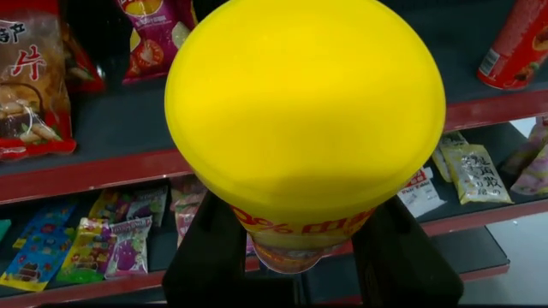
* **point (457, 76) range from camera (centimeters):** 42.0
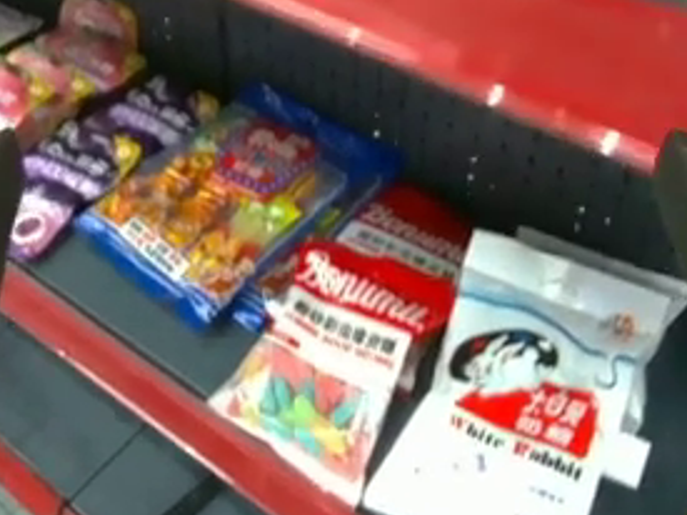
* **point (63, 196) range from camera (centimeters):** 71.4
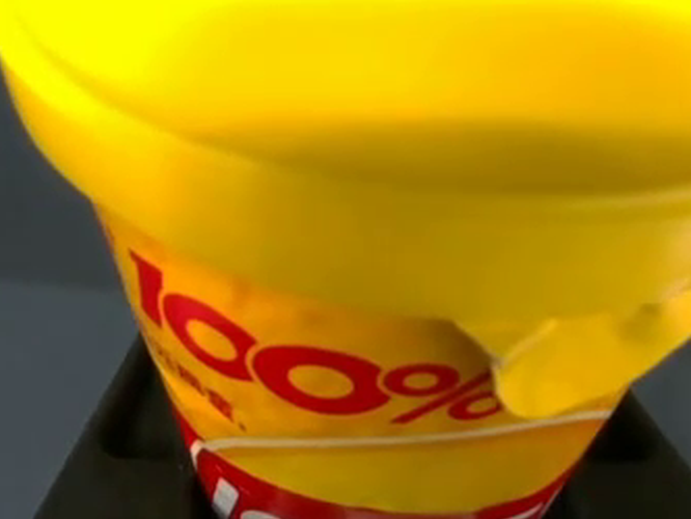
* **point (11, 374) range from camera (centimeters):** 24.6
